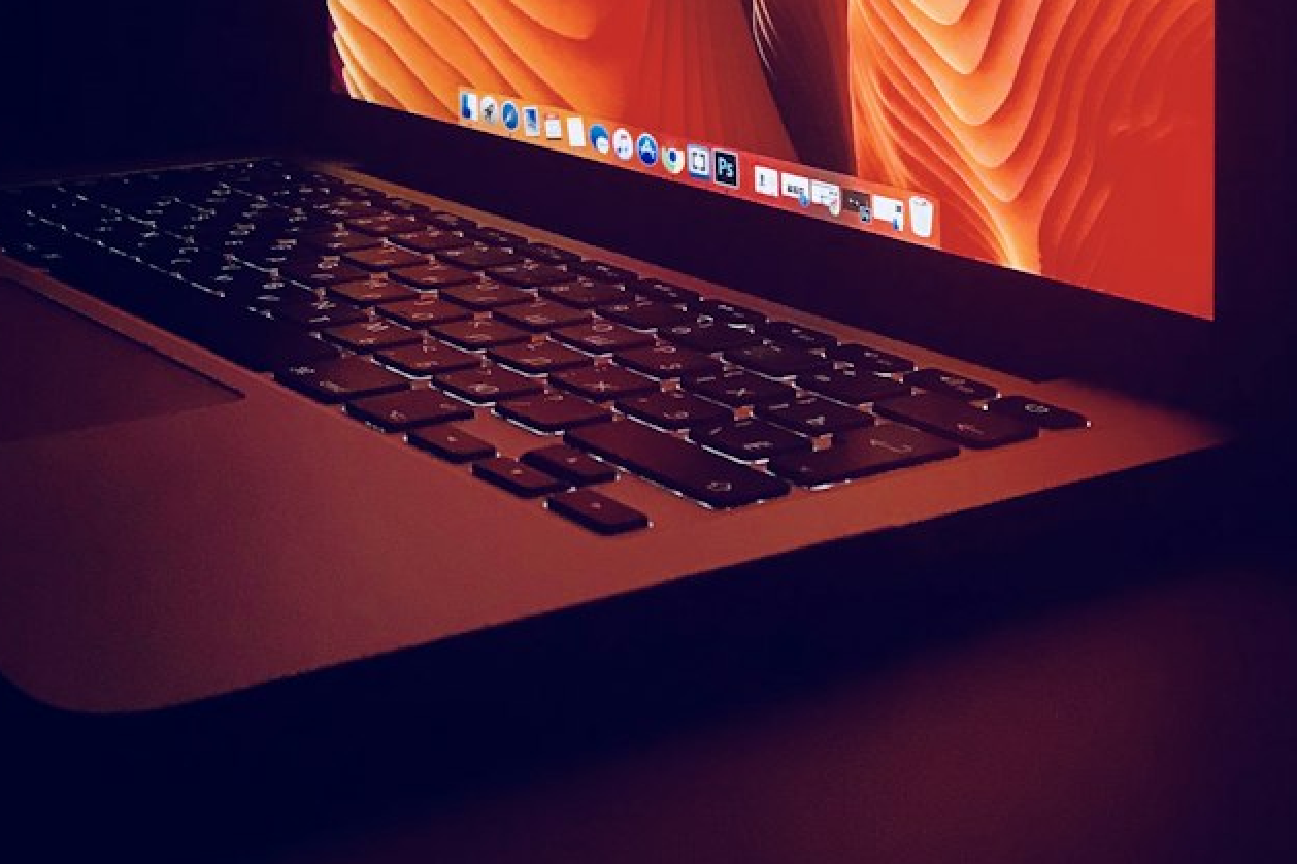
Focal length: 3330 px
Between the keyboard key at (x=677, y=464) and the spacebar key at (x=190, y=312), the distance is 14.0 cm.
Between the keyboard key at (x=677, y=464) and the spacebar key at (x=190, y=312), the one that lies farther from the camera is the spacebar key.
